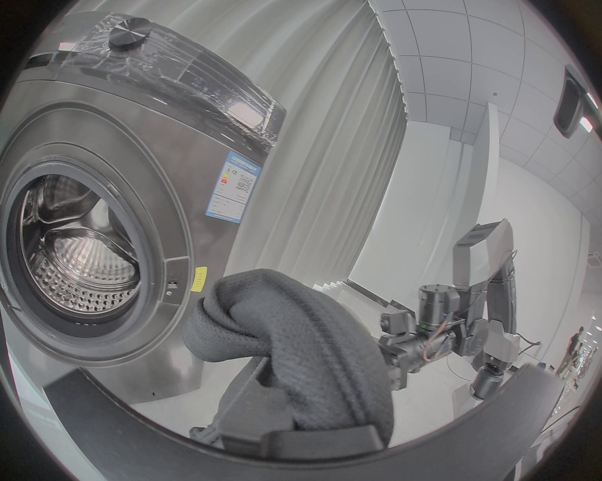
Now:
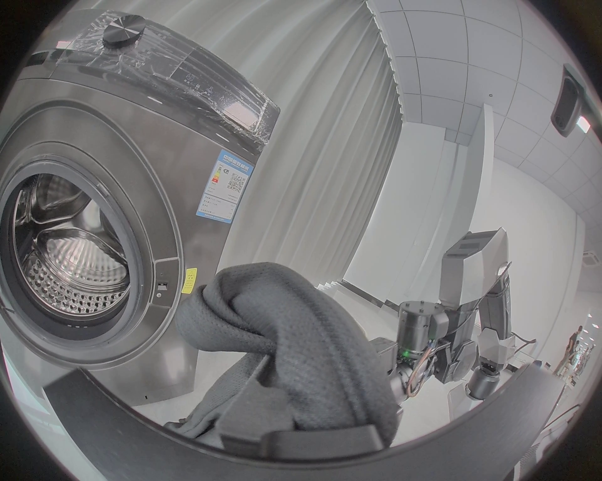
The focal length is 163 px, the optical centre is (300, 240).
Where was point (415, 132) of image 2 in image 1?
[420, 131]
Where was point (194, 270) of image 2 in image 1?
[204, 268]
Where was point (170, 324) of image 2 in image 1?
[179, 322]
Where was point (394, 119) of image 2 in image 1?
[399, 118]
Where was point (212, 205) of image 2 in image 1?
[221, 206]
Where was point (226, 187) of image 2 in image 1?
[235, 188]
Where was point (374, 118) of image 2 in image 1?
[378, 117]
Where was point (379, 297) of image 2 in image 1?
[384, 297]
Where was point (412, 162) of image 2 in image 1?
[417, 161]
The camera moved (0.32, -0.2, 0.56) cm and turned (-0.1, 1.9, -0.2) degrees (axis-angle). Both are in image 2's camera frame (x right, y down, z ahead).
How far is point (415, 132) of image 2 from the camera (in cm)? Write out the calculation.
In image 1: (420, 131)
Lens distortion: too large to triangulate
Depth ≈ 195.4 cm
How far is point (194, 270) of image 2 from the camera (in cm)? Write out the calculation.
In image 1: (204, 268)
Lens distortion: too large to triangulate
Depth ≈ 25.5 cm
